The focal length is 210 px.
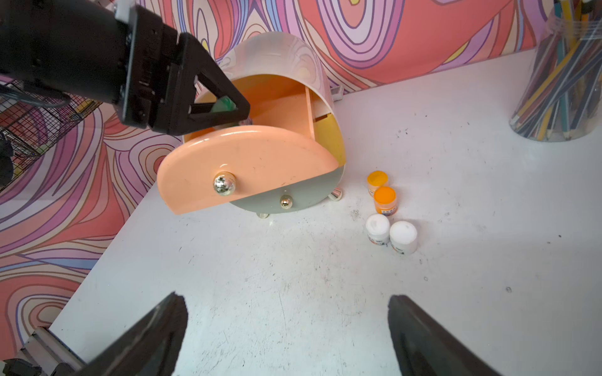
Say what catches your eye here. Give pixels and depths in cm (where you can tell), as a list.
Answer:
- pencil cup (566, 81)
- tabletop (292, 261): 36.5 cm

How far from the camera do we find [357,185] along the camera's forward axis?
402 mm

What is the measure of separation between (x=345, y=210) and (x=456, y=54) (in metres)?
0.457

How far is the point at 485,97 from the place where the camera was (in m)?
0.400

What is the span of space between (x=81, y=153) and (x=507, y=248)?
3.205 ft

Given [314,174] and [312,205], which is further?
[312,205]

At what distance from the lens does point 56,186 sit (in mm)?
577

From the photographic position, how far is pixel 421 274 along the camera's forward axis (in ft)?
0.910

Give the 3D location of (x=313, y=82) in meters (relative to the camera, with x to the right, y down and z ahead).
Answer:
(0.029, -0.123, 0.263)

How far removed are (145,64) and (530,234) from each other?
429 mm

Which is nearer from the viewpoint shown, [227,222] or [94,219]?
[227,222]

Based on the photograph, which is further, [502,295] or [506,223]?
[506,223]

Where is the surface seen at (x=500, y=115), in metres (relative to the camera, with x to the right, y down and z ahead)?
(0.367, -0.117, 0.366)

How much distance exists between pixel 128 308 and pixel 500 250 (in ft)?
2.180

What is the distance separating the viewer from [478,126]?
37.0cm

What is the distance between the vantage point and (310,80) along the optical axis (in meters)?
0.259

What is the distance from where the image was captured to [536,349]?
0.673ft

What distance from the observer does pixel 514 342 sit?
21.3cm
